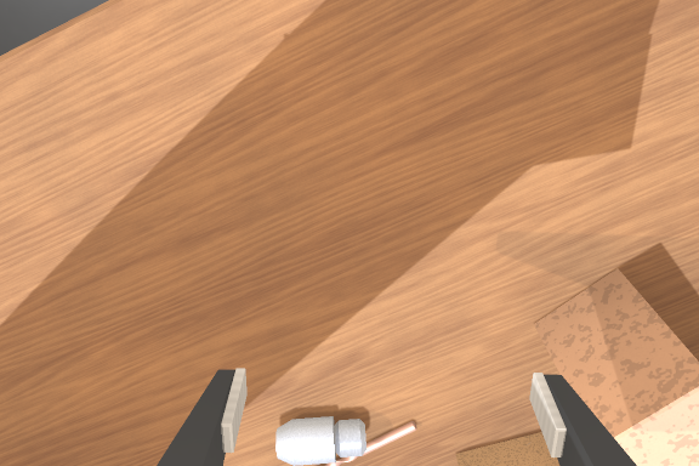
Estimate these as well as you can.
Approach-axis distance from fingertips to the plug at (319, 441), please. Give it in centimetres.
Estimated 8.8 centimetres.

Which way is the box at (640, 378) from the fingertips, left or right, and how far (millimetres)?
Roughly 90 millimetres to the right for the box at (640, 378).

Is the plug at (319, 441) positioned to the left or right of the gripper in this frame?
For the plug at (319, 441), it's left.

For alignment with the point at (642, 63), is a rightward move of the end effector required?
yep

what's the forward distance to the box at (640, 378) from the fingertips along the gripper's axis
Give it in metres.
0.054 metres more.

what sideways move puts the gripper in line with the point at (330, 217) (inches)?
Roughly 0.7 inches to the left.

